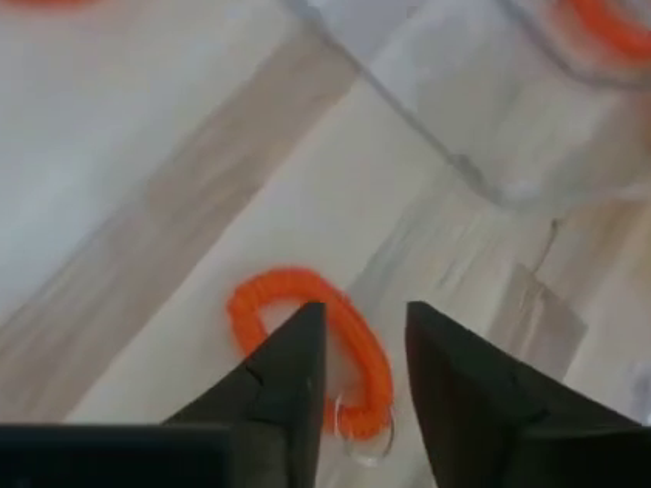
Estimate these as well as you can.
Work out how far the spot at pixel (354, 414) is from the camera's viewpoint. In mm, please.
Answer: 163 mm
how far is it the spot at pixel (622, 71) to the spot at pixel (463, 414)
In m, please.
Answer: 0.210 m
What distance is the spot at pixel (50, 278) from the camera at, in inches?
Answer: 5.6 in
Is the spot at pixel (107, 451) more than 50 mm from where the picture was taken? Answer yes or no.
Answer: no
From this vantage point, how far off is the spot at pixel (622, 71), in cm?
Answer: 22.0 cm
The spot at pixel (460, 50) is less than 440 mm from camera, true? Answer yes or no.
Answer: yes
